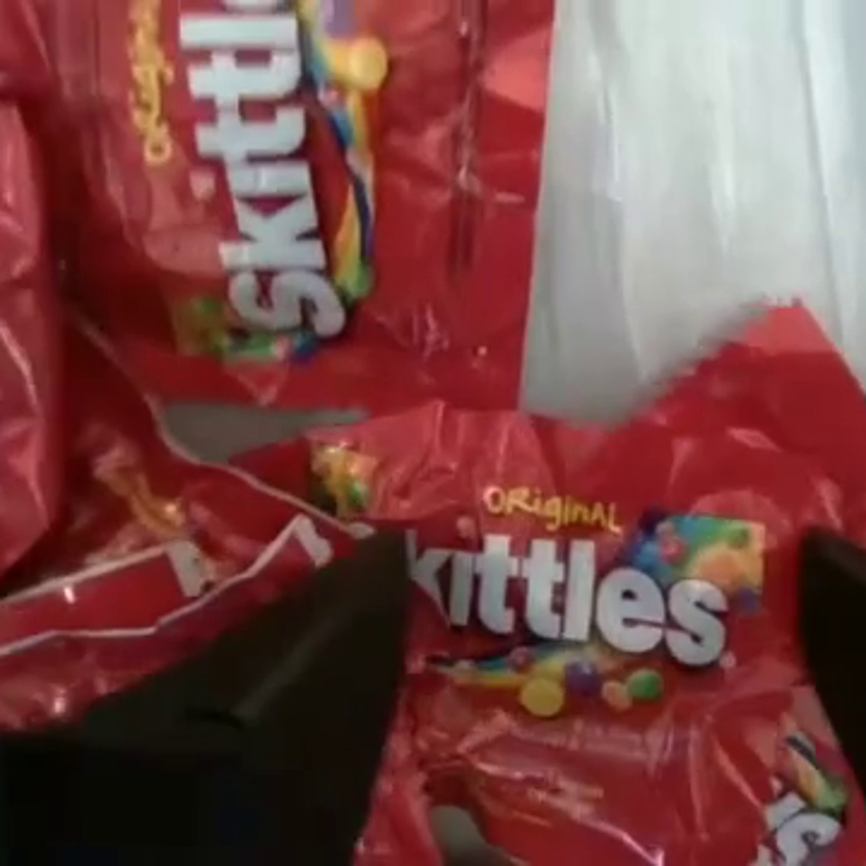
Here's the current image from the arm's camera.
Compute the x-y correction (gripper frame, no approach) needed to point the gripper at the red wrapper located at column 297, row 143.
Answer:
Left 4.1 cm, then up 5.6 cm
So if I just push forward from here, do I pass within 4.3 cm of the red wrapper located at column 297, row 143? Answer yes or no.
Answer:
No
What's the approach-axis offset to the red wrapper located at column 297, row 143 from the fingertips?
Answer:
0.8 cm
